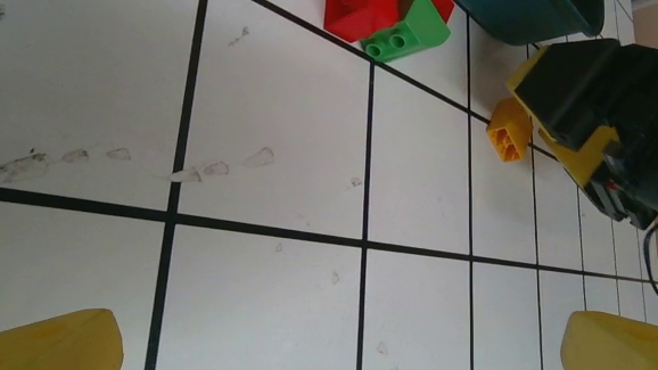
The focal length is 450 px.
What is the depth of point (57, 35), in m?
0.14
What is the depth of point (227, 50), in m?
0.18
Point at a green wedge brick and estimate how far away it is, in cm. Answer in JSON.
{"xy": [421, 30], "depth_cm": 22.8}
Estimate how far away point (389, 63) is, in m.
0.26
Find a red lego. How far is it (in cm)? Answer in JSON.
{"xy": [361, 9], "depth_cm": 20.7}
